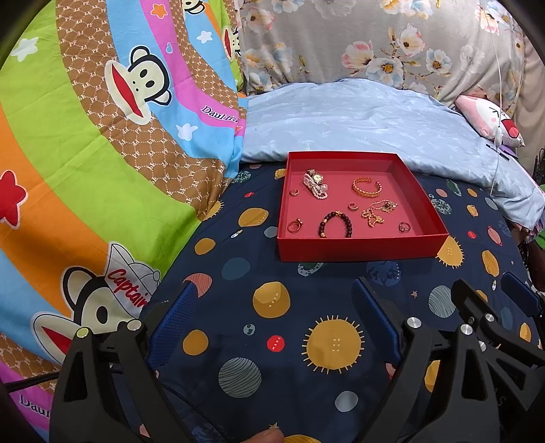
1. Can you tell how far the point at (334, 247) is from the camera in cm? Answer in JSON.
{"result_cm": 24.5}
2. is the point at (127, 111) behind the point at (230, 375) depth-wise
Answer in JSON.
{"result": true}
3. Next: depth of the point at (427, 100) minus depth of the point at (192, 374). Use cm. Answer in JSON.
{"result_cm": 59.3}
